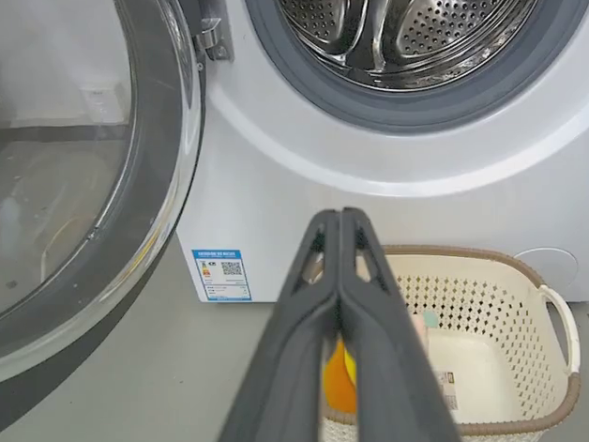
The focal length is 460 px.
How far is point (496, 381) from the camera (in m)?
0.61
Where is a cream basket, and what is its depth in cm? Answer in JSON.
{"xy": [511, 393], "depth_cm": 58.3}
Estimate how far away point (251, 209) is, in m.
0.58
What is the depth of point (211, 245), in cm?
62.5
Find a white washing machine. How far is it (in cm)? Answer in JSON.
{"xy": [366, 107], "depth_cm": 51.9}
